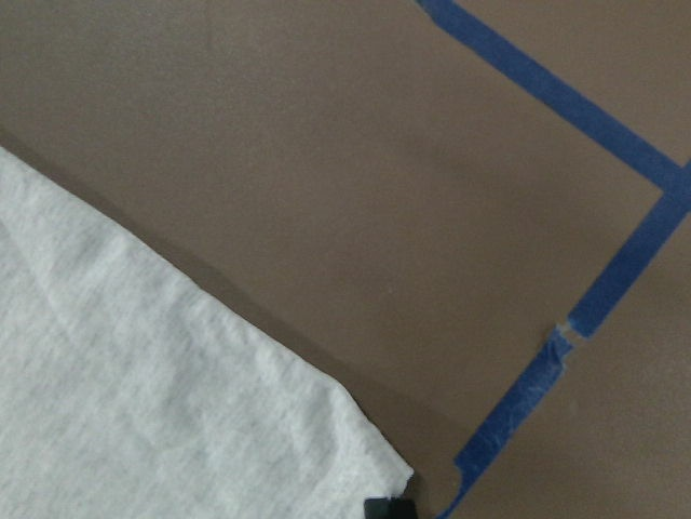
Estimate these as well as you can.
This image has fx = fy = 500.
The vector from the surface at (428, 209) to the surface at (173, 67) has a length of 4.2 inches.
A straight line from the surface at (271, 395) to the surface at (529, 381) would be 3.4 inches long.
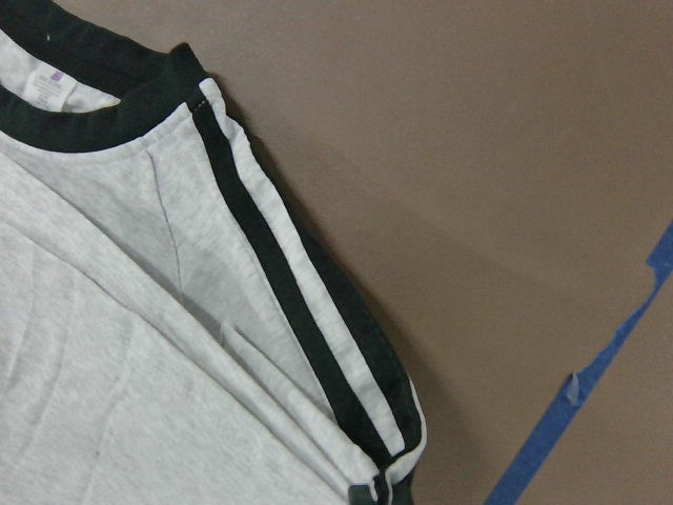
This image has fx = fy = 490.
The vector from the surface at (477, 179) to the surface at (527, 178) has a length of 0.8 inches.
A straight line from the surface at (26, 165) to the surface at (57, 435) would be 5.6 inches long.
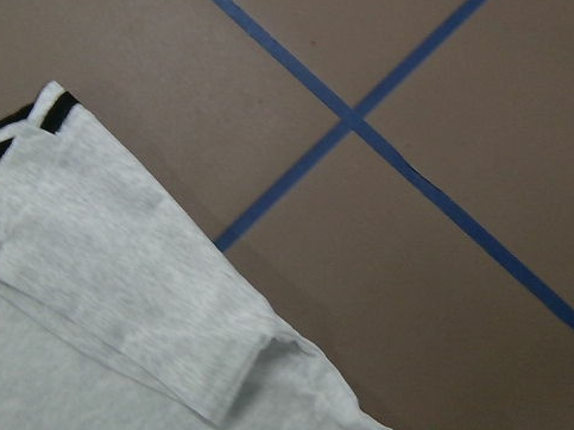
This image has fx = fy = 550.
The vector from the surface at (248, 314) to the surface at (89, 127) has a length of 6.2 inches.
A straight line from the surface at (177, 210) to the surface at (529, 277) would be 8.4 inches long.
